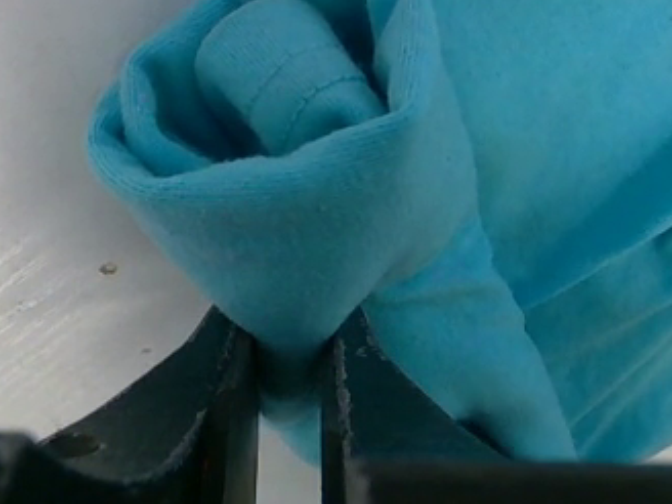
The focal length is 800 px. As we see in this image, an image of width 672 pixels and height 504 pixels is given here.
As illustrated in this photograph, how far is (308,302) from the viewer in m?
0.115

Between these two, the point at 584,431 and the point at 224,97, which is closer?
the point at 224,97

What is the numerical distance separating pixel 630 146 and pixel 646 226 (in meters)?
0.019

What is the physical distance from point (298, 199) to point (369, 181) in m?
0.010

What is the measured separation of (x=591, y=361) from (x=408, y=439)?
0.133 meters

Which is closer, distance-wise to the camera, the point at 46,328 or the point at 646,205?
the point at 46,328

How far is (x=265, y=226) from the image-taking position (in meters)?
0.105

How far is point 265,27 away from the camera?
0.364ft

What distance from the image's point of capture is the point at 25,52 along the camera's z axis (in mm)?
116

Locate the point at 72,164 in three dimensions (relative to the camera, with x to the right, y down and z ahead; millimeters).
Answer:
(-43, -14, 130)

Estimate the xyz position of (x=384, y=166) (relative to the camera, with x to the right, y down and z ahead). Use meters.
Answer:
(0.006, -0.011, 0.106)

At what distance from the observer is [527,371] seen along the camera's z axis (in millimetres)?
171

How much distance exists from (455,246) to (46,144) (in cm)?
7.5

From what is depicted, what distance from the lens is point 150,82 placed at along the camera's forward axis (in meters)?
0.114

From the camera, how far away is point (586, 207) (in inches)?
6.69

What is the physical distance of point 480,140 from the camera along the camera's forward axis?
149 mm

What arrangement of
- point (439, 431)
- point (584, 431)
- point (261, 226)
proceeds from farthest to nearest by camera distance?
point (584, 431) → point (261, 226) → point (439, 431)

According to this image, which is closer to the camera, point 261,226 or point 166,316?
point 261,226

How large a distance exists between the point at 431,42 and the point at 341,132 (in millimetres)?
19

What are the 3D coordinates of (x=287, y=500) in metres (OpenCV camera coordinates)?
(-0.012, 0.064, 0.210)

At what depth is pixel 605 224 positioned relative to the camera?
17.2 cm

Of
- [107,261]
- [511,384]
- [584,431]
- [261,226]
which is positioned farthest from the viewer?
[584,431]

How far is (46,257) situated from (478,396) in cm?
8.8
